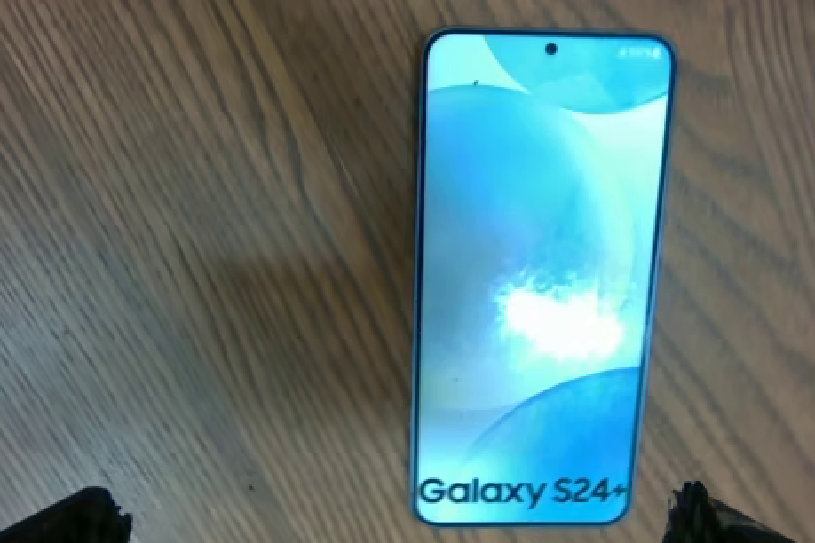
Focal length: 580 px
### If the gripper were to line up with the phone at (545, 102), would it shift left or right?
That's right.

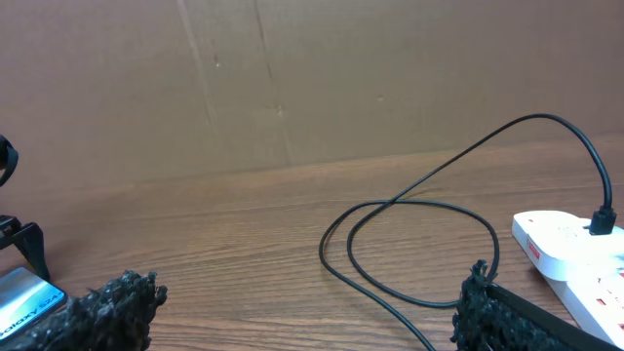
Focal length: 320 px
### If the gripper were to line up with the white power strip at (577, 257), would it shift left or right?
That's right.

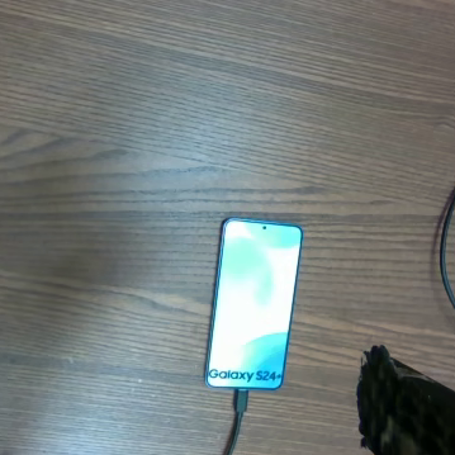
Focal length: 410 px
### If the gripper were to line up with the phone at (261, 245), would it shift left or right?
That's right.

